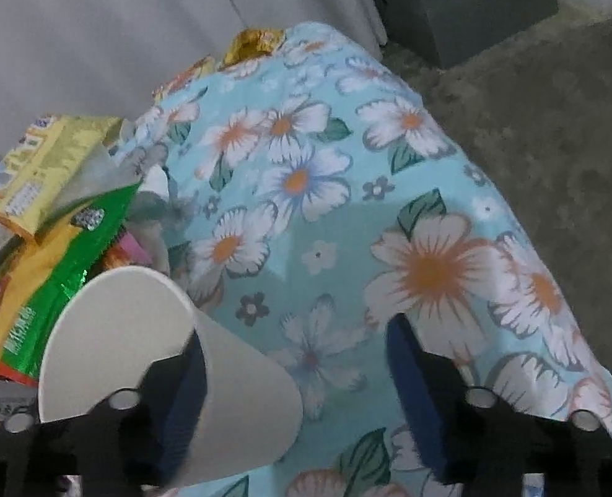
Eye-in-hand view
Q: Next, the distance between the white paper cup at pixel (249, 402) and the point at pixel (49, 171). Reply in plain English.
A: In the real scene, the white paper cup at pixel (249, 402) and the point at pixel (49, 171) are separated by 19.9 centimeters, point to point.
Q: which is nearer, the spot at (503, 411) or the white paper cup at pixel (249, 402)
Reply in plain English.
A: Of the white paper cup at pixel (249, 402) and the spot at (503, 411), the one nearer the lens is the spot at (503, 411).
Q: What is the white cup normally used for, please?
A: Holding drinks
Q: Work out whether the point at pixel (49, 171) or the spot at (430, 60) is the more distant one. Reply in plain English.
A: Ranking the point at pixel (49, 171) and the spot at (430, 60) by depth, the farther comes out as the spot at (430, 60).
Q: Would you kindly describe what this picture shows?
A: A white cup lies on its side on a light blue floral cloth, with colorful packets to the left and dark gripper fingers in the foreground.
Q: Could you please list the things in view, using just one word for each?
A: Cup, packets, cloth, floor, gripper
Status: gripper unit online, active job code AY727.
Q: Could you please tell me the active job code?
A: The active job code is AY727.
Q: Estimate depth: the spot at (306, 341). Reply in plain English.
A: Seen from the camera, the spot at (306, 341) lies at a depth of 17.0 centimeters.
